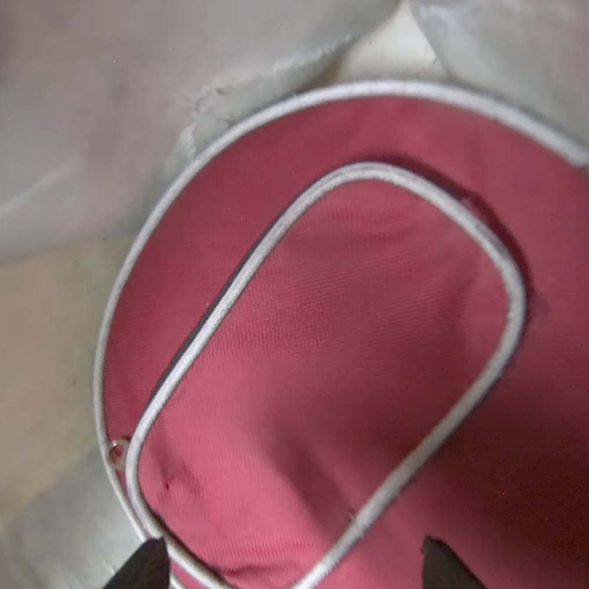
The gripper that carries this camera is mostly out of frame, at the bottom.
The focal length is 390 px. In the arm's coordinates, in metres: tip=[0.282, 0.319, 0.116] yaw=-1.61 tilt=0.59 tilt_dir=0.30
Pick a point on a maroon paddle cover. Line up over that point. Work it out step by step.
Maroon paddle cover: pixel (331, 337)
Going straight down, the gripper lands at: (327, 512)
Error right in the picture ≈ 0.002 m
Error up in the picture ≈ 0.055 m
Picture right, in the arm's axes = (cos(yaw), sin(yaw)) = (cos(-1.61), sin(-1.61)) = (-0.039, -0.999)
Picture up, in the arm's axes = (-sin(yaw), cos(yaw)) = (0.999, -0.039)
Move = error right × picture right + error up × picture up = 0.002 × (-0.039, -0.999) + 0.055 × (0.999, -0.039) = (0.055, -0.004) m
Target = tip + move = (0.282, 0.319) + (0.055, -0.004) = (0.337, 0.315) m
Length of the move = √(0.055² + (-0.004)²) = 0.055 m
Already lined up (within 0.02 m)? 0.055 ≥ 0.02, so no
